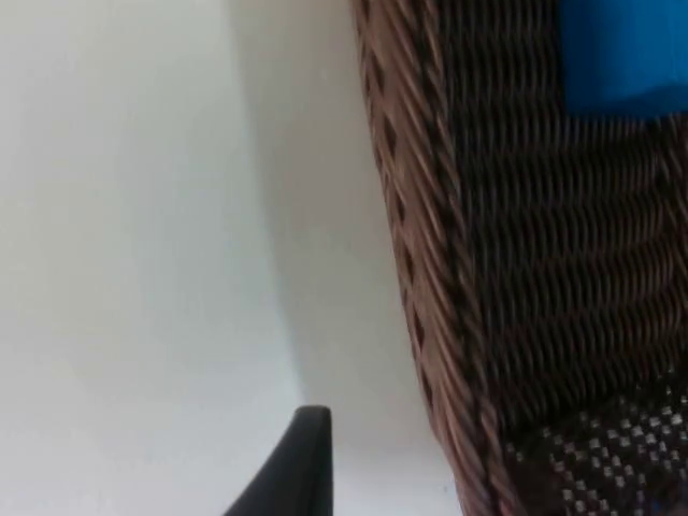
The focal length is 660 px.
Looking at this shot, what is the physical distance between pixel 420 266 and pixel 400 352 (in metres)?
0.07

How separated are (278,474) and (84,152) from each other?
14.4cm

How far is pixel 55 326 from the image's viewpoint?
21.1 centimetres

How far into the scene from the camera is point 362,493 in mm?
250

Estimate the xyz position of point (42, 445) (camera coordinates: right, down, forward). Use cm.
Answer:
(-9.6, 5.5, 20.8)

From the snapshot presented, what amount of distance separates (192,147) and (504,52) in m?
0.13

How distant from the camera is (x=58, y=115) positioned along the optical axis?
8.43 inches

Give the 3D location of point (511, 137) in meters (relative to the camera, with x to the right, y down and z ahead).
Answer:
(0.066, -0.054, 0.269)

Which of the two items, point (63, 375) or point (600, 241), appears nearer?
point (63, 375)

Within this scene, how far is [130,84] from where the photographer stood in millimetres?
223

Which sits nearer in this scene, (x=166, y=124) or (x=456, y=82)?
(x=166, y=124)

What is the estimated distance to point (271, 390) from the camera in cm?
23.8

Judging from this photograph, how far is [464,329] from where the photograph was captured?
0.19 m

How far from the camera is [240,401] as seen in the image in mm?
233

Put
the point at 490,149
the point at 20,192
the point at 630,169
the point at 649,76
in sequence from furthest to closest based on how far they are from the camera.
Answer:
1. the point at 630,169
2. the point at 490,149
3. the point at 649,76
4. the point at 20,192

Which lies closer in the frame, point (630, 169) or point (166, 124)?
point (166, 124)

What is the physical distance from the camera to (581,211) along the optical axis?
28.2 centimetres

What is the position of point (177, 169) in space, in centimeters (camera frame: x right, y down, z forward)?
(-5.9, -3.5, 22.8)

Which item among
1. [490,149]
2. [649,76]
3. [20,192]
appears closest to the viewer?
[20,192]

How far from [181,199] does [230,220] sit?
0.02 metres

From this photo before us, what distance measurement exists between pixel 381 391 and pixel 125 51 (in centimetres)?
15.2

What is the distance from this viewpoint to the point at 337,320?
249mm

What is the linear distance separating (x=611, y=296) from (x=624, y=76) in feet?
0.31
